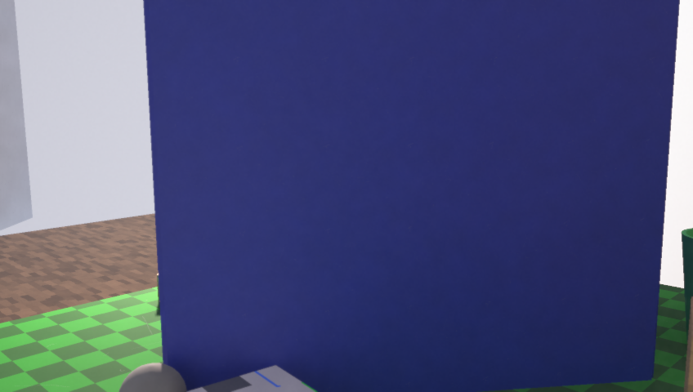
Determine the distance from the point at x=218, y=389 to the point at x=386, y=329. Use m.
Approximately 0.112 m
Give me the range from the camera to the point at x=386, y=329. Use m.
Approximately 0.414 m
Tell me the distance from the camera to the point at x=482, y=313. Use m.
Approximately 0.421 m
